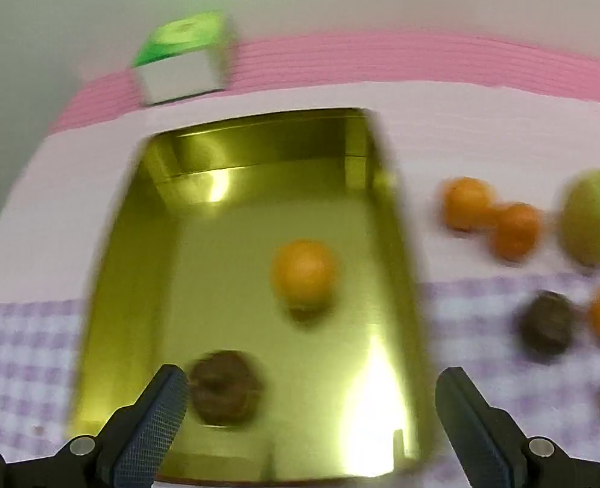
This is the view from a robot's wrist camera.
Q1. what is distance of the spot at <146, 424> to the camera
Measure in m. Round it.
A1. 0.08 m

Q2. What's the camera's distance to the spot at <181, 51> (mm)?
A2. 337 mm

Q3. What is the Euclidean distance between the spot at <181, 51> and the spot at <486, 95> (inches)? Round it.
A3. 13 in

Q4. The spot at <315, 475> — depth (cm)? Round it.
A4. 16 cm

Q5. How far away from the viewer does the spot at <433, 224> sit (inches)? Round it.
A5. 10 in

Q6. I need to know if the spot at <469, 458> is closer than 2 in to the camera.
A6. Nope

